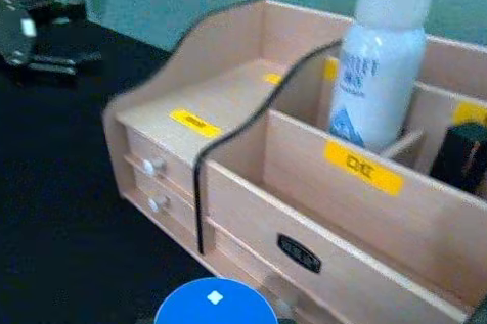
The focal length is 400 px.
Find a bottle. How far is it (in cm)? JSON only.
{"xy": [382, 53], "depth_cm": 21.1}
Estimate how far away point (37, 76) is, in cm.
33.2
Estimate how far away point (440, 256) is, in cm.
21.7
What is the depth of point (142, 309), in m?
0.28
